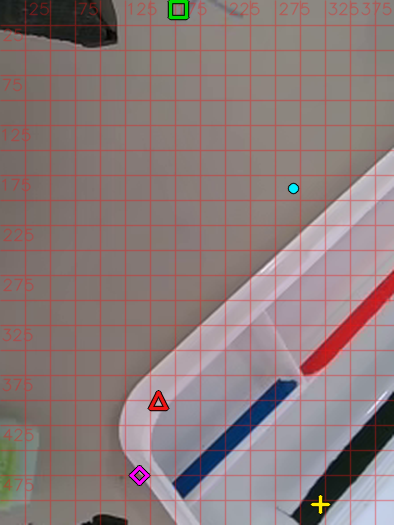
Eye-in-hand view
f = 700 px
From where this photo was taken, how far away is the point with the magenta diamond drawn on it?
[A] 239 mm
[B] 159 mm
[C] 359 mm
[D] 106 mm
[A]
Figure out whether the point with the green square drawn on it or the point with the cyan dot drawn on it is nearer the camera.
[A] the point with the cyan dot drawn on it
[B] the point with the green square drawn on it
[B]
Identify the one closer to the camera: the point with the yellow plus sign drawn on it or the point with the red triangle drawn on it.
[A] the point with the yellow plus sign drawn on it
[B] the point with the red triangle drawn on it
[B]
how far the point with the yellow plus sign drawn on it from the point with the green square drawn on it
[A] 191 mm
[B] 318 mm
[A]
